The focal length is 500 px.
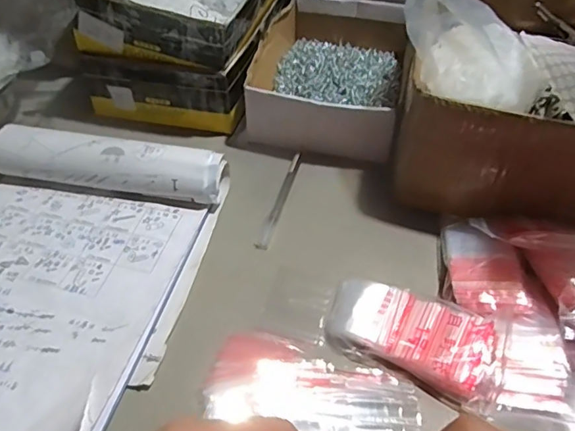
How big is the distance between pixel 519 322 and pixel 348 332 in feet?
0.41

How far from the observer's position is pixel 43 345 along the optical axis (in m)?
0.37

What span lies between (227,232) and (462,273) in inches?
7.92

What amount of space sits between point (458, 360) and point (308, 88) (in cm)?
37.6

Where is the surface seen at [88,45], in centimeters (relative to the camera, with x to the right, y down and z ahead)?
(-21.6, -18.4, 53.6)

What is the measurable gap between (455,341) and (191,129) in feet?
1.19

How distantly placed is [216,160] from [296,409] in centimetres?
22.8

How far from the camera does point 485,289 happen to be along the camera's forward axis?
38.5 centimetres

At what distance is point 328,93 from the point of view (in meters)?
0.59

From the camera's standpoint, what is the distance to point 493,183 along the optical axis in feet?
1.41

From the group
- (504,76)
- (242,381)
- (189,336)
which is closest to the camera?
(242,381)

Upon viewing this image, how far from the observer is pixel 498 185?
43.0 cm

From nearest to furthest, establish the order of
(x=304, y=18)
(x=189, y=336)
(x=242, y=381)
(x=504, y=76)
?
(x=242, y=381), (x=189, y=336), (x=504, y=76), (x=304, y=18)

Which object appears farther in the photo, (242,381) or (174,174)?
(174,174)

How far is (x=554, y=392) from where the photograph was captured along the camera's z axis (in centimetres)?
34.3

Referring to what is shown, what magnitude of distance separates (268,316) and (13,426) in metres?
0.19

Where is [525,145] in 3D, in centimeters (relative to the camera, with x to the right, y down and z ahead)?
(18.7, -5.5, 39.6)

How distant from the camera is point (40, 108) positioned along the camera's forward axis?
607mm

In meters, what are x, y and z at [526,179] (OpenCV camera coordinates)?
(0.198, -0.030, 0.417)

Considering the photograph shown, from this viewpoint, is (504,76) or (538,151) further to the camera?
(504,76)

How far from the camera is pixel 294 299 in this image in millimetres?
408

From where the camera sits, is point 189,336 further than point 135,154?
No

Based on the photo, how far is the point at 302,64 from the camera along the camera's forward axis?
0.64 metres
